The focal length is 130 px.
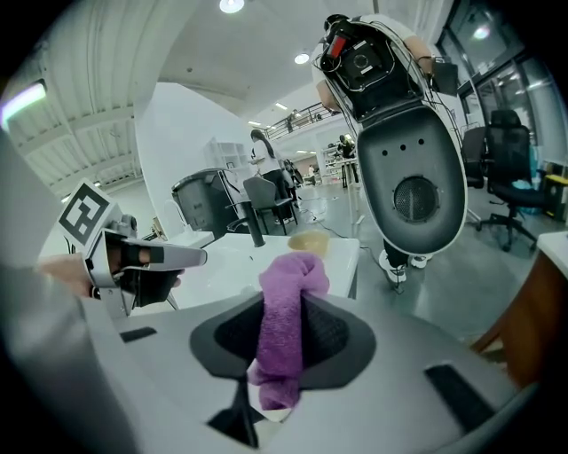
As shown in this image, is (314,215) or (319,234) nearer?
(319,234)

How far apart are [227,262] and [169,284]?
0.301 meters

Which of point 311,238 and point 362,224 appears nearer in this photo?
point 311,238

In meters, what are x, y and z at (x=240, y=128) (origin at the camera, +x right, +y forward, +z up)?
(-1.106, 2.828, 2.387)

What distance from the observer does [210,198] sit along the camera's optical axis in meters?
1.242

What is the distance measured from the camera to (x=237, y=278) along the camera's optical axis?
34.5 centimetres

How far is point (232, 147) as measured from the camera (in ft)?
8.353

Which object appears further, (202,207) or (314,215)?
(314,215)

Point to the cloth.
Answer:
[286, 329]

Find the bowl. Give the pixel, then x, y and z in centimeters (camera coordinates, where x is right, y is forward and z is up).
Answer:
(310,240), at (7.3, 37.5, -4.8)

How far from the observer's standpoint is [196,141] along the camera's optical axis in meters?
2.037

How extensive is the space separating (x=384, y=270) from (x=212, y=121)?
367.2 centimetres

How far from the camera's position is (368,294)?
2.034 feet

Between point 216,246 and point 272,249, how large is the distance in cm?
34.7

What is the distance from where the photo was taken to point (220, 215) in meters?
1.330

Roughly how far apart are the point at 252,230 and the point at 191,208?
1.184 metres

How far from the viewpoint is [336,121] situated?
3876 millimetres

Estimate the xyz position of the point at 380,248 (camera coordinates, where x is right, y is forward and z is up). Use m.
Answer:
(0.749, 0.909, -0.195)

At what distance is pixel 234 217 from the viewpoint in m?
1.467
